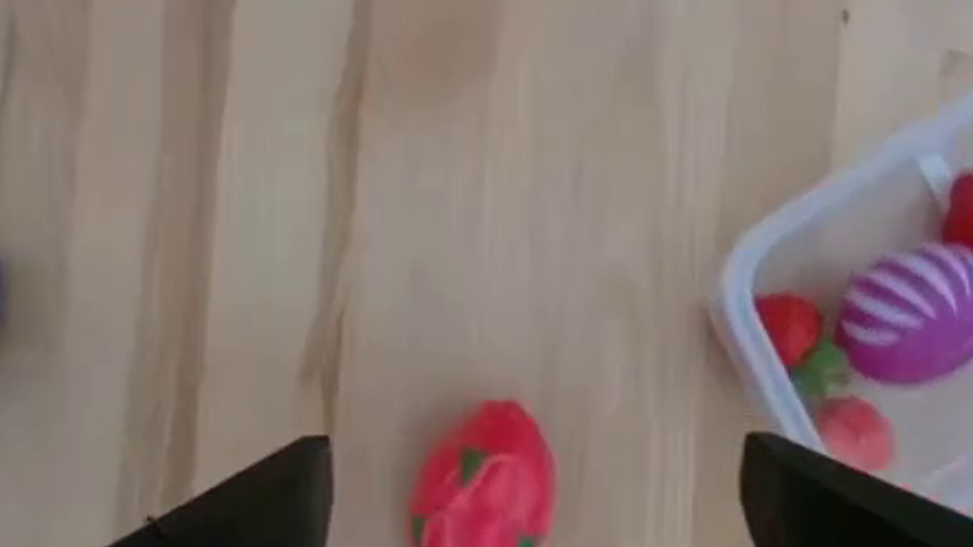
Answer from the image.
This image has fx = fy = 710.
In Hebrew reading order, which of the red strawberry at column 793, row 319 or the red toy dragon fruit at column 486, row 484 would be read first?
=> the red strawberry
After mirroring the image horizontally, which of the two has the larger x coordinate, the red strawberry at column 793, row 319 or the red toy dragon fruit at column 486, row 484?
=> the red toy dragon fruit
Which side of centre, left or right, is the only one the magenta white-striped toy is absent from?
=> left
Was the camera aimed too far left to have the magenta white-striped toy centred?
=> yes
